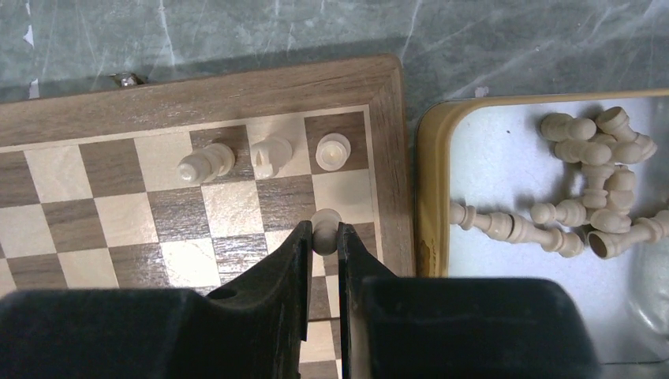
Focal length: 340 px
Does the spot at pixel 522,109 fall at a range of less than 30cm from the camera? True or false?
True.

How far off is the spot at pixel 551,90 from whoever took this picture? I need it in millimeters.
Around 197mm.

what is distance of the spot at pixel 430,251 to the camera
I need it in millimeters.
Around 186mm.

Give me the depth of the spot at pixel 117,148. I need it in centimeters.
Around 18.2cm.

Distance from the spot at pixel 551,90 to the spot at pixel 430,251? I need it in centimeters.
Around 11.7cm.

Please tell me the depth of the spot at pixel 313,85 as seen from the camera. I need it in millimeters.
Around 174mm.

